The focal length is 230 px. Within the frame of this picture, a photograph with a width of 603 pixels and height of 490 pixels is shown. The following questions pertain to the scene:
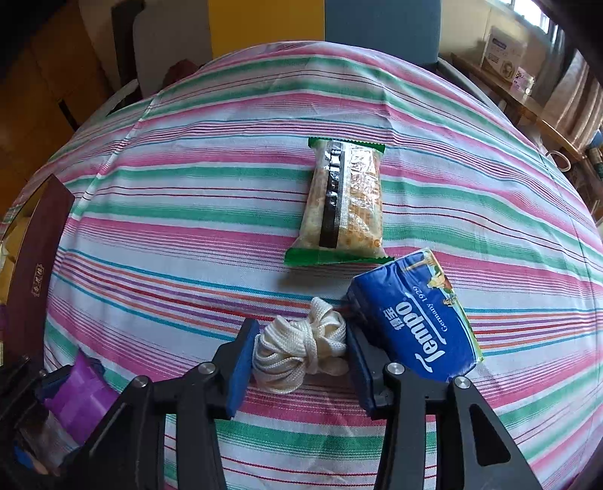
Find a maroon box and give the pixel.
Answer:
[34,278]

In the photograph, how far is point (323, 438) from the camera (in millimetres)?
97

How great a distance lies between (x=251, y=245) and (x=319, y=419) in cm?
11.2

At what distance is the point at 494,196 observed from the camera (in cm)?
16.0

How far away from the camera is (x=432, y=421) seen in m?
0.097

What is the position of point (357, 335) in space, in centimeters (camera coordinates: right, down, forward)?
(2.7, 3.3, 10.0)

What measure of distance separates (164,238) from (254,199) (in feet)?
0.243

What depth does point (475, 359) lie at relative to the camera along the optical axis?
0.086 m

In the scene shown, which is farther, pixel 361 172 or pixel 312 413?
pixel 361 172

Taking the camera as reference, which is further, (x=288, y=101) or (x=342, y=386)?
(x=288, y=101)

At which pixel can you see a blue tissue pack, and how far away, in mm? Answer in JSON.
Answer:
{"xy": [418, 320], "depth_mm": 97}

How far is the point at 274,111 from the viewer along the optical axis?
209 millimetres

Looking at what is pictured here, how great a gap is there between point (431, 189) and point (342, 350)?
0.490ft

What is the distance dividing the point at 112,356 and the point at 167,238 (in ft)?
0.319

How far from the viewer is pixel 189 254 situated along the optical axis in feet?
0.477

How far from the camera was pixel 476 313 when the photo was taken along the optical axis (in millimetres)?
121

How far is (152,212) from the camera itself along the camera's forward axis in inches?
6.43

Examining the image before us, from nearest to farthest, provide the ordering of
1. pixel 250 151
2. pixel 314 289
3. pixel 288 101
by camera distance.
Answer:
pixel 314 289, pixel 250 151, pixel 288 101

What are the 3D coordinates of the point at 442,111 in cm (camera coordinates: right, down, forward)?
(18.7, -19.9, 21.2)

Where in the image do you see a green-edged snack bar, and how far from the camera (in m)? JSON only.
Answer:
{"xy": [345, 204], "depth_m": 0.133}
